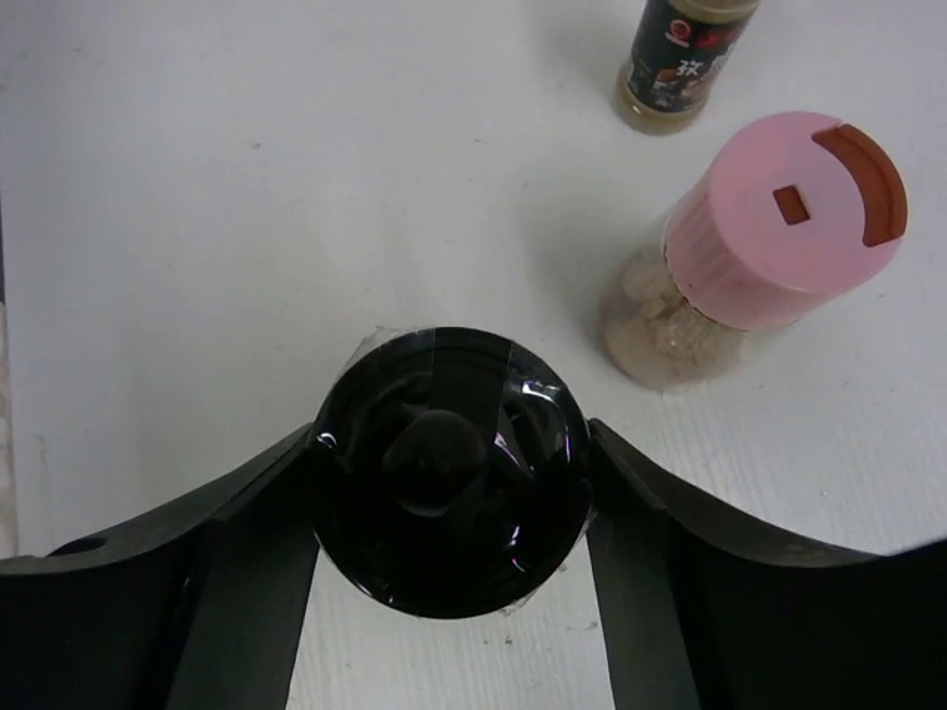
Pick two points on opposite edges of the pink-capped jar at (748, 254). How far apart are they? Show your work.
Real size ≈ 4.2 cm
Endpoints: (700, 179), (791, 321)
Apparent size = √((791 - 700)² + (321 - 179)²) = 169 px
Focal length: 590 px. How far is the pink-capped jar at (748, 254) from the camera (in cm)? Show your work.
Distance from the camera = focal length × real size / apparent size = 590 × 4.2 / 169 = 14.7 cm
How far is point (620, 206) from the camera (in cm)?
24.9
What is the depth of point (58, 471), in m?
0.232
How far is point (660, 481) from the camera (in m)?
0.100
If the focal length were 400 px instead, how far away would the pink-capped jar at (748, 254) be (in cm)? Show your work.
Distance from the camera = focal length × real size / apparent size = 400 × 4.2 / 169 = 9.9 cm
